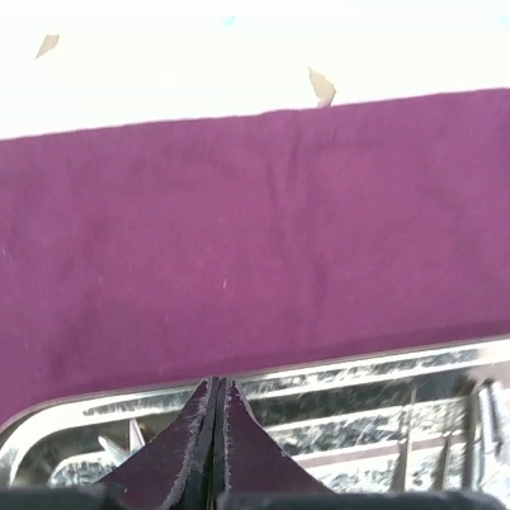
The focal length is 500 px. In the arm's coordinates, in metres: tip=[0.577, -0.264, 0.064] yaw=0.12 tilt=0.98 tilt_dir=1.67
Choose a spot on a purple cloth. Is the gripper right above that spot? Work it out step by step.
Purple cloth: at (14, 274)
Spot straight below the gripper: (223, 383)
Error right in the image ≈ -0.080 m
Error up in the image ≈ 0.040 m
Image right, in the arm's axes = (cos(yaw), sin(yaw)) = (cos(0.12), sin(0.12)) = (0.993, 0.120)
Image up, in the arm's axes = (-sin(yaw), cos(yaw)) = (-0.120, 0.993)
Move = error right × image right + error up × image up = -0.080 × (0.993, 0.120) + 0.040 × (-0.120, 0.993) = (-0.084, 0.030) m
New position = tip + move = (0.577, -0.264) + (-0.084, 0.030) = (0.493, -0.234) m
Length of the move = √((-0.084)² + 0.030²) = 0.089 m
Lined up (within 0.02 m)? 0.089 ≥ 0.02, so no
